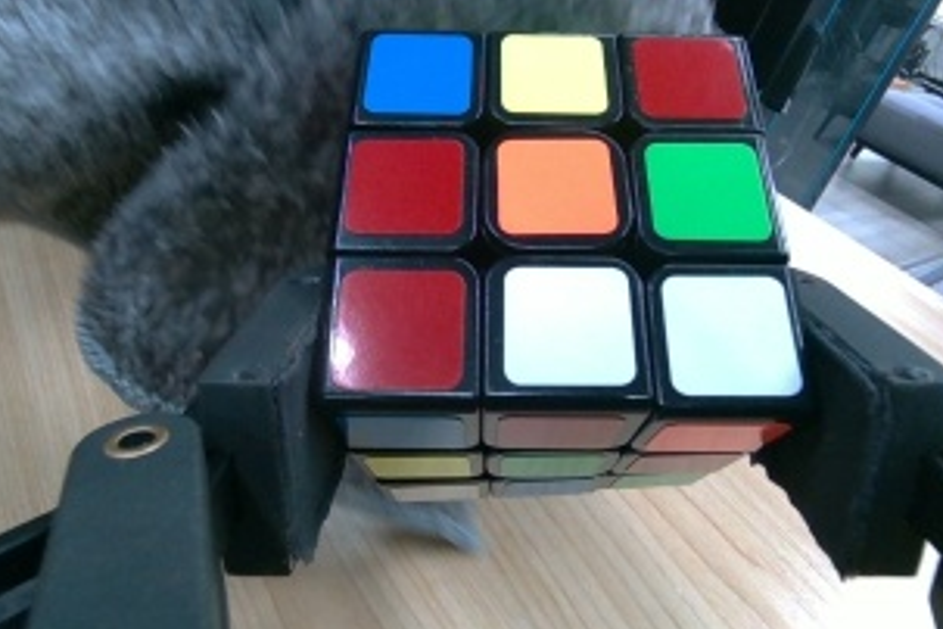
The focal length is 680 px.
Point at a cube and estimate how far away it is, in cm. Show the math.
Pixel: (555, 188)
Edge pixels: (328, 266), (785, 266)
Size in pixels = 785 - 328 = 457 px
Physical size ≈ 5.7 cm
Depth = focal length * physical size / size in pixels = 680 * 5.7 / 457 = 8.5 cm
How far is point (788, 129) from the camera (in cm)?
173.9
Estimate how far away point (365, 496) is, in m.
0.20
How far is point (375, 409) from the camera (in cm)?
7.6
